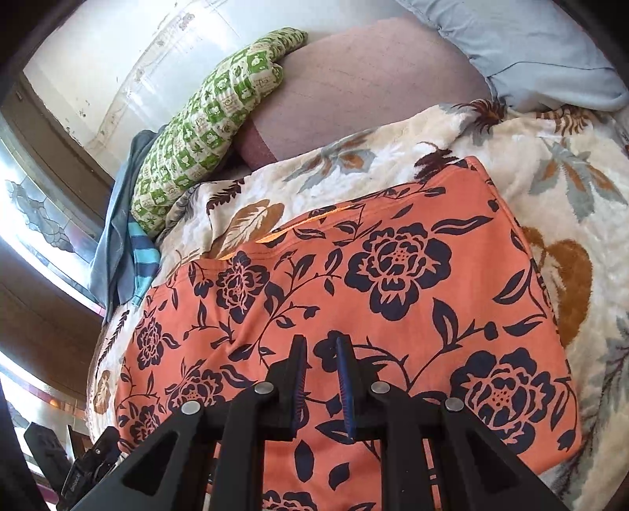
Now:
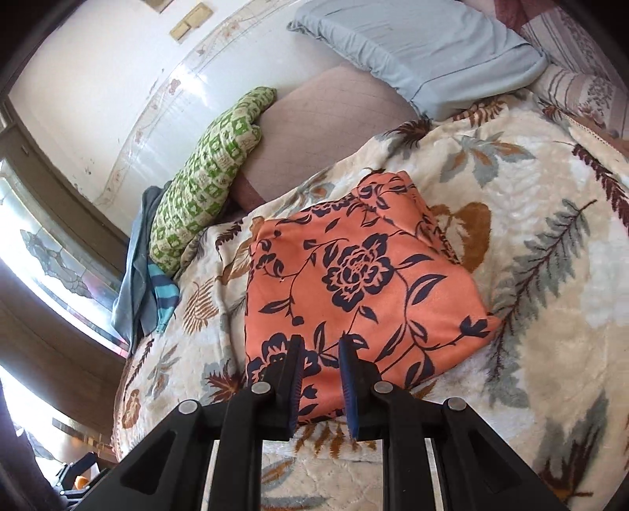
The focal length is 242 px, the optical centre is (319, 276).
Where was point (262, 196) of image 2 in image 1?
[273, 152]
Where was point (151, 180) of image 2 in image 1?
[150, 123]
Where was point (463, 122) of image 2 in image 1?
[548, 123]
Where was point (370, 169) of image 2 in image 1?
[434, 146]
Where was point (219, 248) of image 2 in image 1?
[210, 212]
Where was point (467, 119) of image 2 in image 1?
[552, 121]
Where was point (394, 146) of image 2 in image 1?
[466, 125]
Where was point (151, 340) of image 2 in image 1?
[126, 312]
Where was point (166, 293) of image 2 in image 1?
[145, 259]
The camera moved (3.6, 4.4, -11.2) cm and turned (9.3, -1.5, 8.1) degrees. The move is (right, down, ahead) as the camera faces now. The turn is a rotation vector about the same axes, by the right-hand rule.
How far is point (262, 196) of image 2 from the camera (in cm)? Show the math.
Match in image 1: (273, 152)
Lens distortion: too large to triangulate
Estimated depth ≈ 59.8 cm
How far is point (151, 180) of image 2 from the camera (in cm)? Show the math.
Match in image 1: (150, 123)
Lens distortion: too large to triangulate
Estimated depth ≈ 87.8 cm
